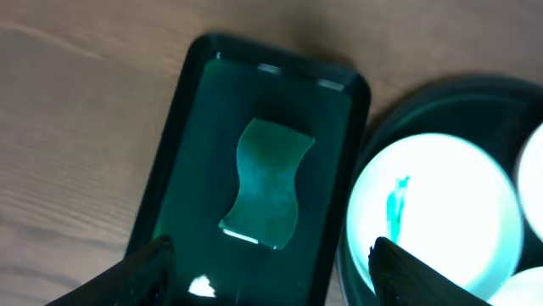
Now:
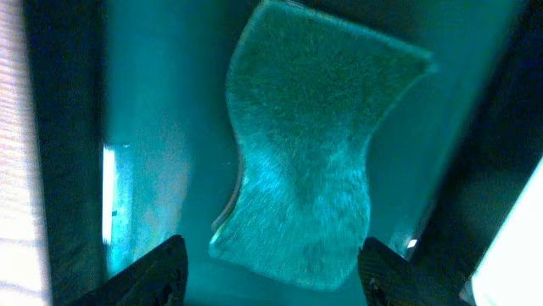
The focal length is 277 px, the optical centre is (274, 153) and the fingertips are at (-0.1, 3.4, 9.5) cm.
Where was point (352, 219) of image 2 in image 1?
[290, 209]
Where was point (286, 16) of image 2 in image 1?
[261, 124]
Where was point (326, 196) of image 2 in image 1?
[277, 196]
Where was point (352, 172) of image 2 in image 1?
[289, 187]
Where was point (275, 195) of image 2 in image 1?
[253, 195]
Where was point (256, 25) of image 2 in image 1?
[250, 126]
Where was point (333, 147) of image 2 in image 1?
[279, 174]
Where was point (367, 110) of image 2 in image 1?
[290, 157]
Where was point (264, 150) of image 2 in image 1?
[250, 176]
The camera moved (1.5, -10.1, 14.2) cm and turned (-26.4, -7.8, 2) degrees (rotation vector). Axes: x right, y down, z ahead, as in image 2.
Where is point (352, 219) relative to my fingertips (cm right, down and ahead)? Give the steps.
In image 1: (290, 209)
Lens distortion: small
Without the rotation = (290, 209) rotated by (26.4, 7.8, -2) degrees = (329, 77)
Disparity in y = 77 − 219 = -142 px
Pixels from centre = 77 − 153 = -76 px
Depth = (focal length × move down − pixels from centre × move ahead) ÷ disparity = (277 × (-10.1) − (-76) × 14.2) ÷ (-142) = (-2797.7 − (-1079.2)) ÷ (-142) = -1718.5 ÷ (-142) = 12.1 cm
Right of the camera = (x − centre x) × depth ÷ focal length = (352 − 274) × 12.1 ÷ 277 = 3.4 cm
Down from the camera = (y − centre y) × depth ÷ focal length = (219 − 153) × 12.1 ÷ 277 = 2.9 cm
From the fingertips = (right, down, depth) − fingertips = (3.4, 2.9, 12.1) − (-0.1, 3.4, 9.5) = (3.5, -0.5, 2.6) cm
Between the fingers? no
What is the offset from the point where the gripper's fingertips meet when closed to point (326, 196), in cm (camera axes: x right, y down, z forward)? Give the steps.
In image 1: (277, 196)
Lens distortion: small
Without the rotation = (277, 196) rotated by (26.4, 7.8, -2) degrees = (316, 64)
Disparity in y = 64 − 196 = -132 px
Pixels from centre = 64 − 153 = -89 px
Depth = (focal length × move down − pixels from centre × move ahead) ÷ disparity = (277 × (-10.1) − (-89) × 14.2) ÷ (-132) = (-2797.7 − (-1263.8)) ÷ (-132) = -1533.9 ÷ (-132) = 11.6 cm
Right of the camera = (x − centre x) × depth ÷ focal length = (326 − 274) × 11.6 ÷ 277 = 2.2 cm
Down from the camera = (y − centre y) × depth ÷ focal length = (196 − 153) × 11.6 ÷ 277 = 1.8 cm
From the fingertips = (right, down, depth) − fingertips = (2.2, 1.8, 11.6) − (-0.1, 3.4, 9.5) = (2.3, -1.6, 2.1) cm
Between the fingers? no
